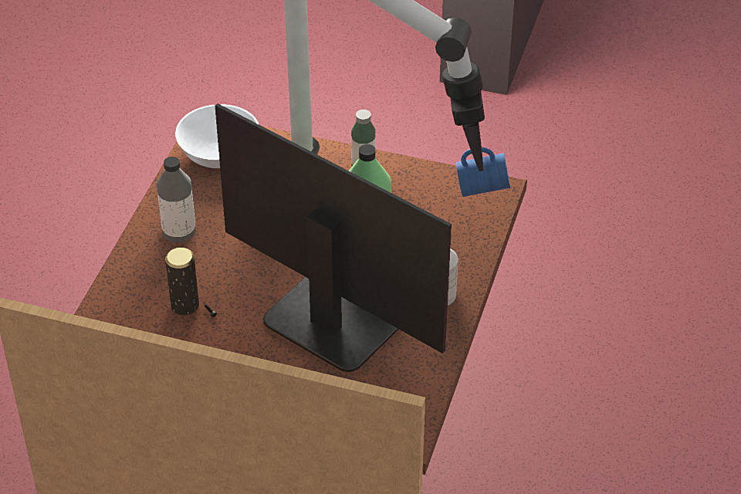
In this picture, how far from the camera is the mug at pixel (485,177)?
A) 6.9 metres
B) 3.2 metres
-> B
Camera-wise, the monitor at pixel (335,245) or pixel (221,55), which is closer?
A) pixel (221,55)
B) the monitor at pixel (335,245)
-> B
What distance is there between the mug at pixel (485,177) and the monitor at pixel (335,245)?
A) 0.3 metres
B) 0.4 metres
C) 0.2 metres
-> B
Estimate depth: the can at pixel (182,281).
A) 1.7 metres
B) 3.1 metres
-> B
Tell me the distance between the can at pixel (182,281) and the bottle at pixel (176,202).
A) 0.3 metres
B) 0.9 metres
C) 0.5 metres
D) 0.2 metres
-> D
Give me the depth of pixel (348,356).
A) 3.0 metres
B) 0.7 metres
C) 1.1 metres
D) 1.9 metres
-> A
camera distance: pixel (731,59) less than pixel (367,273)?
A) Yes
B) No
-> B
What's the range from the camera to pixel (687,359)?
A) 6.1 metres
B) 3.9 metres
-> B
